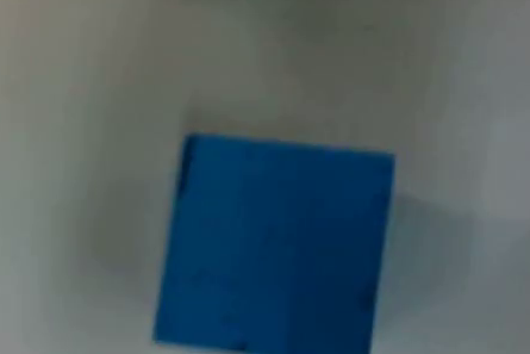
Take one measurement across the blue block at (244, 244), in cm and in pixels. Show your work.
Physical size ~ 4.7 cm
Opposite edges: (171, 235), (380, 263)
Size in pixels = sqrt((380 - 171)**2 + (263 - 235)**2) = 211 px
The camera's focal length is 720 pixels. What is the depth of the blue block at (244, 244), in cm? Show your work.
Depth = focal length * physical size / size in pixels = 720 * 4.7 / 211 = 16.0 cm
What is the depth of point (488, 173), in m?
0.209
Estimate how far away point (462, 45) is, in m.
0.214
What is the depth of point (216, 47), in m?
0.223
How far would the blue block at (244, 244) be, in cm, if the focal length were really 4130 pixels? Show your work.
Depth = focal length * physical size / size in pixels = 4130 * 4.7 / 211 = 92.0 cm
